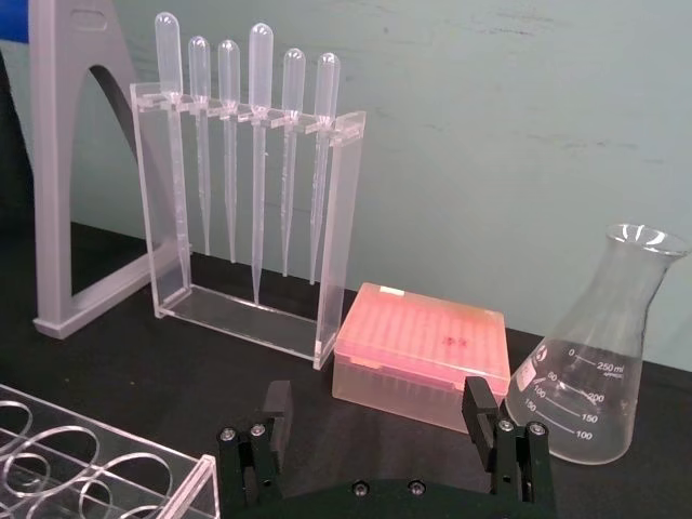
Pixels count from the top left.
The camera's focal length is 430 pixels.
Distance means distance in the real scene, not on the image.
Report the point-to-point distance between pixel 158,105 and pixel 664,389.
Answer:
0.460 meters
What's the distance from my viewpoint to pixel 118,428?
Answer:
0.272 meters
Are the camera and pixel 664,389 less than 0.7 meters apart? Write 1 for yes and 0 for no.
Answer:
1
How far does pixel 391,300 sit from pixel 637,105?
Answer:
0.461 meters
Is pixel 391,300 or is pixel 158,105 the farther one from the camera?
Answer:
pixel 391,300
